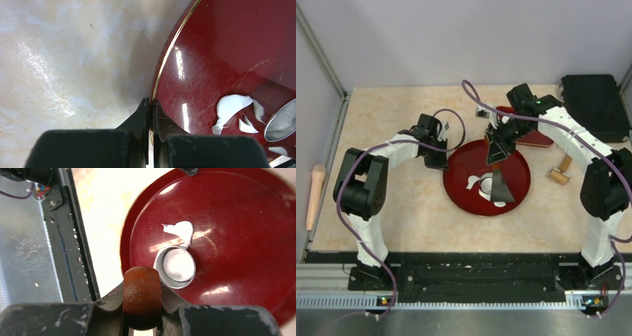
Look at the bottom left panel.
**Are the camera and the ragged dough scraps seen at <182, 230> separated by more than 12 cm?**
yep

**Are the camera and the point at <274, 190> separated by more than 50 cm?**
nope

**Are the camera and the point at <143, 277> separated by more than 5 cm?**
yep

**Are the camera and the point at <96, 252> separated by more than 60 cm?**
nope

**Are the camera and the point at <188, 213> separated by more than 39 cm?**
nope

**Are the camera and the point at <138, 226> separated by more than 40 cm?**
nope

